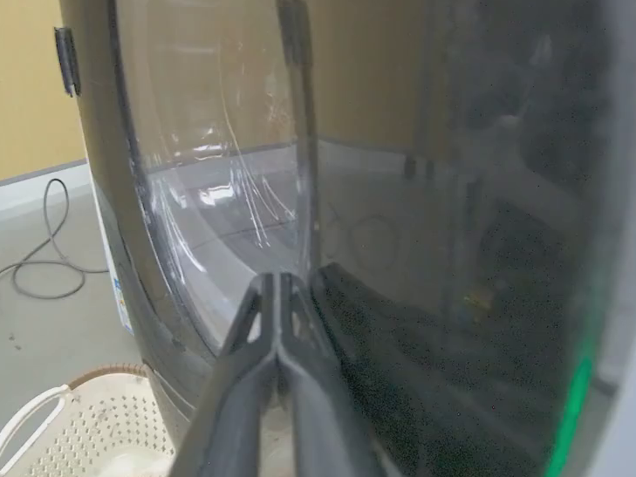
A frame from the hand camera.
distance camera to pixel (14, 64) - 88 cm
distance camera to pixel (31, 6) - 86 cm
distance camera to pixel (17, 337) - 69 cm
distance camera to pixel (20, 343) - 68 cm
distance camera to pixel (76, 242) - 93 cm
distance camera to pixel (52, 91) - 97 cm
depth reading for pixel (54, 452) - 44 cm
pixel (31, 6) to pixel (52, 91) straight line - 18 cm
